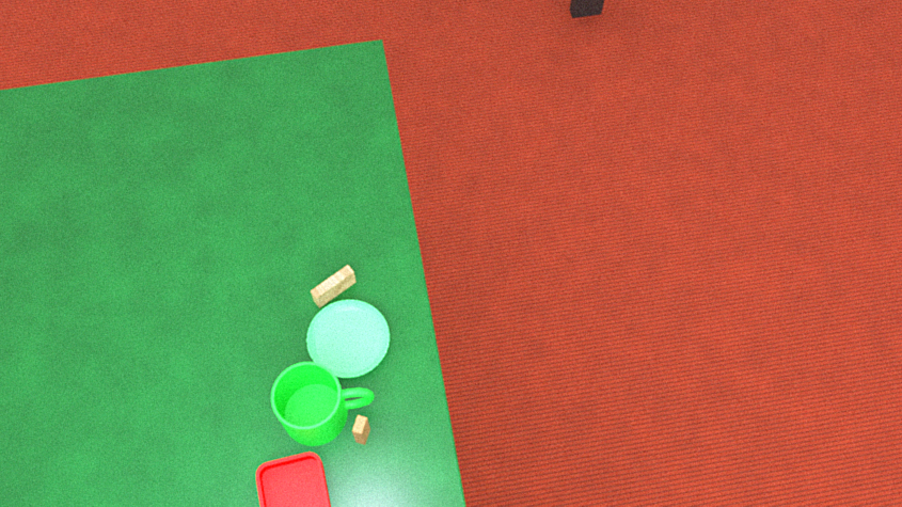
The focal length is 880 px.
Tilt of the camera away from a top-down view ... 25°
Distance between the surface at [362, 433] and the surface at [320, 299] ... 196mm
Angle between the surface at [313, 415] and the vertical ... 90°
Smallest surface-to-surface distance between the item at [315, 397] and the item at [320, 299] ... 102mm
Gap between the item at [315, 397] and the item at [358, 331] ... 10mm
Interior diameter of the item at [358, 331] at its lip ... 103mm
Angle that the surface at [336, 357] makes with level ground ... 0°
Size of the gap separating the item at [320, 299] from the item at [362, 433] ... 170mm
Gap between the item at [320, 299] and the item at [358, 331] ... 10mm
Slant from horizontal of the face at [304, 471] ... 0°
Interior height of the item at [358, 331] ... 12mm
